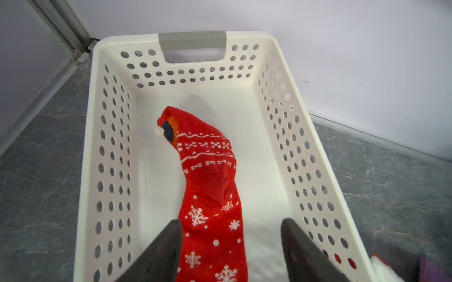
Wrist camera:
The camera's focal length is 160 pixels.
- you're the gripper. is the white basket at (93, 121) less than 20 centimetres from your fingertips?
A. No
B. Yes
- B
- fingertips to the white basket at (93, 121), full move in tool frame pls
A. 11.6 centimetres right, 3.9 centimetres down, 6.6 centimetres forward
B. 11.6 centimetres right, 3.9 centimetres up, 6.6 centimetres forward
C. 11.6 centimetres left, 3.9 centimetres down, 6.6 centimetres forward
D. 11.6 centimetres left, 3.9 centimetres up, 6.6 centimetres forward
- D
